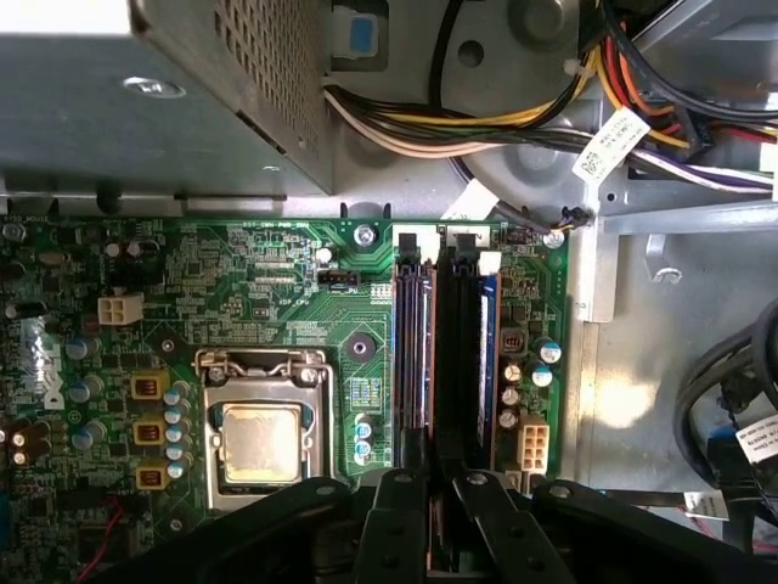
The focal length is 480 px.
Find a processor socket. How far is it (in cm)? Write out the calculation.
Location: (260, 432)
Edges: (223, 444), (302, 444)
Apparent size = 302 - 223 = 79 px
Actual size ≈ 3.1 cm
Depth = focal length × actual size / apparent size = 480 × 3.1 / 79 = 18.8 cm
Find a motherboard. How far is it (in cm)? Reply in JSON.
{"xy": [198, 365], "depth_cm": 18.4}
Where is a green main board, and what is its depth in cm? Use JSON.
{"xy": [225, 282], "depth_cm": 18.4}
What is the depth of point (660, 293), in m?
0.204
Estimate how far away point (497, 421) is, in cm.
18.0
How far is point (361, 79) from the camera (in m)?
0.184
